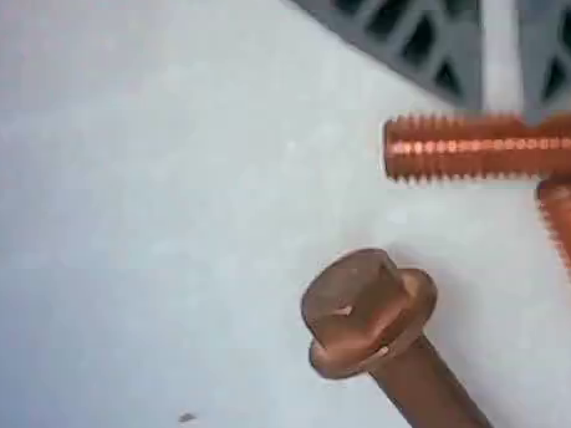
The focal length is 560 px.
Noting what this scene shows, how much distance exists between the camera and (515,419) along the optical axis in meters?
0.15

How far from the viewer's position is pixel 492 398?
154 millimetres

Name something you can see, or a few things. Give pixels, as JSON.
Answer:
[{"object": "crosswise bolt", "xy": [488, 143]}]

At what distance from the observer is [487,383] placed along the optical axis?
155 millimetres

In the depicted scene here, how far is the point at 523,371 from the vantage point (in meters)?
0.15
